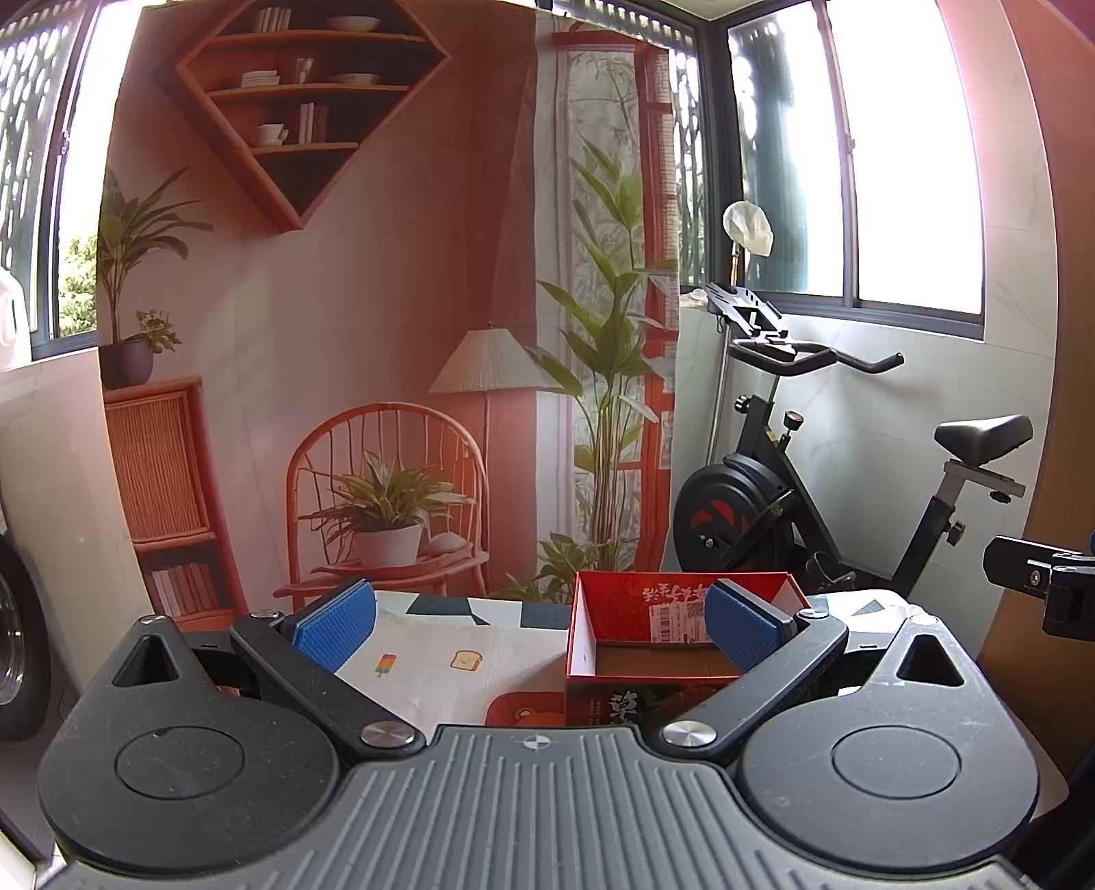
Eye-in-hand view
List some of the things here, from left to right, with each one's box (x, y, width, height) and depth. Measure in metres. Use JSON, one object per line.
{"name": "printed backdrop curtain", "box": [99, 0, 582, 624], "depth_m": 0.939}
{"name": "red cardboard box", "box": [565, 571, 243, 159], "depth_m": 0.702}
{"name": "black exercise bike", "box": [673, 285, 360, 313], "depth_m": 1.367}

